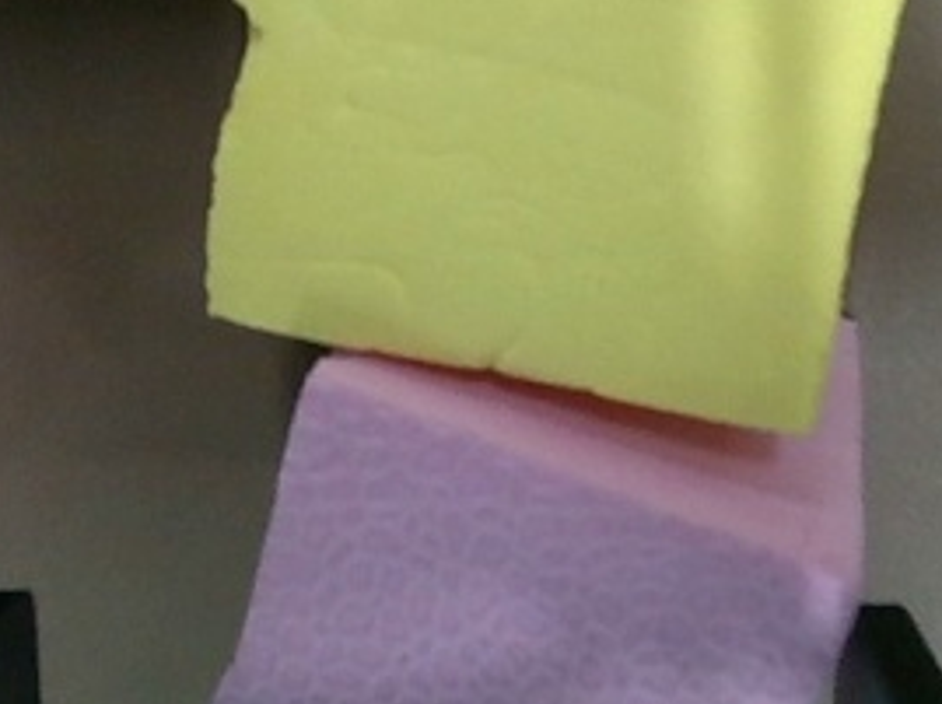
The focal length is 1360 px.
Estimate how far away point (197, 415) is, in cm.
20.7
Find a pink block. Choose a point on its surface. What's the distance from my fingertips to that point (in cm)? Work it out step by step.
Where the fingertips would meet: at (440, 672), depth ≈ 16.4 cm
Pink block: at (527, 670), depth ≈ 13.8 cm
Ahead = object depth - fingertip depth = 13.8 - 16.4 = -2.6 cm
Right of the fingertips ≈ 1.0 cm
Down from the fingertips ≈ -1.0 cm
Total distance = √(ahead² + right² + down²) = √((-2.6)² + 1.0² + (-1.0)²) = 3.0 cm
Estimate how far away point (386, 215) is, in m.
0.131
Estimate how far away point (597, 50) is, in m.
0.123
